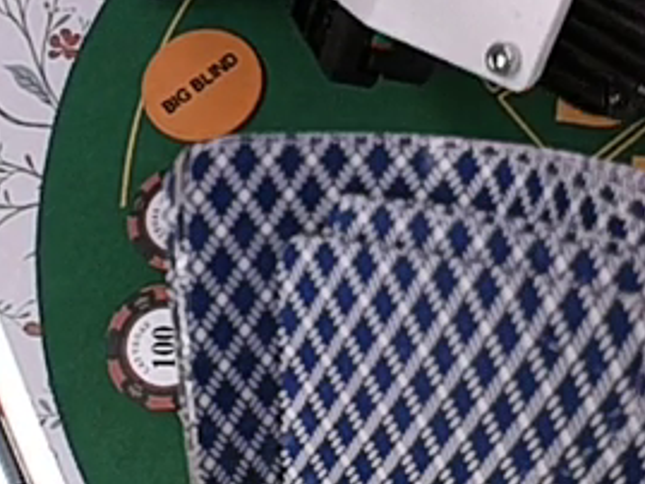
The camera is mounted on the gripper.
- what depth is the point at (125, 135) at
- 31.4 cm
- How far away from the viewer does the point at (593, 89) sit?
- 15.4 cm
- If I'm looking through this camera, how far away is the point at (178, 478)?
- 27.7 cm
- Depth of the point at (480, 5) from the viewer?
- 16.1 cm
